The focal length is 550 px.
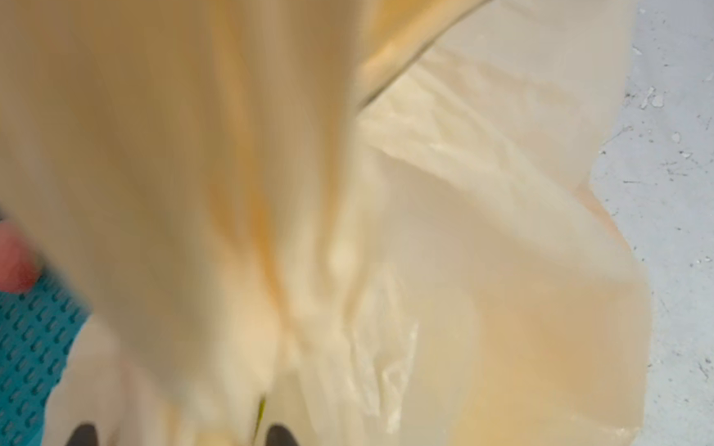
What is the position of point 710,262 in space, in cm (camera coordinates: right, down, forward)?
(15.4, 1.3, 32.3)

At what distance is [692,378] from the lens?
318 millimetres

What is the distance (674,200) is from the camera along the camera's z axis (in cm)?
32.6

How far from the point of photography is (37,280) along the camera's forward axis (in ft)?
1.029

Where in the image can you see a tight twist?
(221, 407)

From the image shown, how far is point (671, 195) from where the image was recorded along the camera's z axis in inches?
12.85

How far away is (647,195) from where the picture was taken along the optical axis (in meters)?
0.327

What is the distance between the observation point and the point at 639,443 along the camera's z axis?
1.034 feet

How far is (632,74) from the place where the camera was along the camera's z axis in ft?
1.092

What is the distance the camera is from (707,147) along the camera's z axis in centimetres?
32.9
